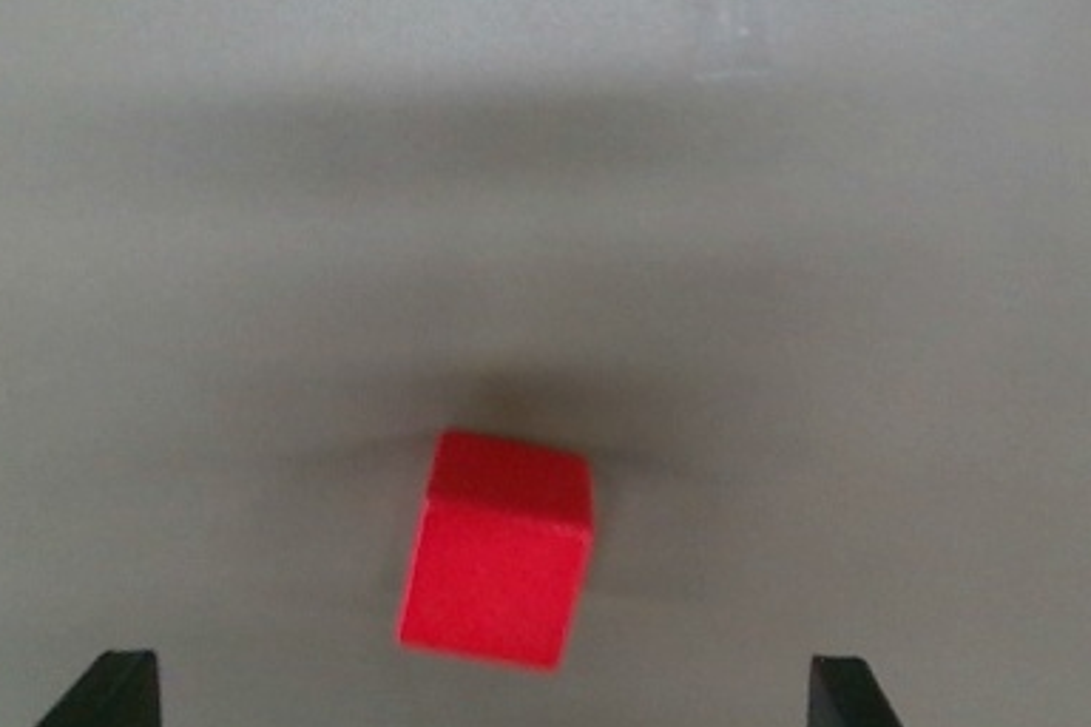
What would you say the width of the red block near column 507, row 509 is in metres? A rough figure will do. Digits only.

0.05

